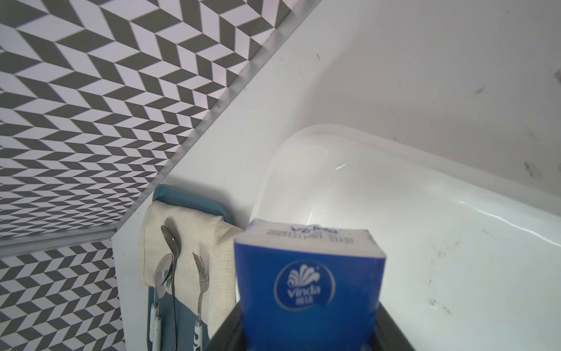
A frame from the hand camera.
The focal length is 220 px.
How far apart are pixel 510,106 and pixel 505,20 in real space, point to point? About 48 mm, straight-line.
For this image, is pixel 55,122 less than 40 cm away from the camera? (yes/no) Yes
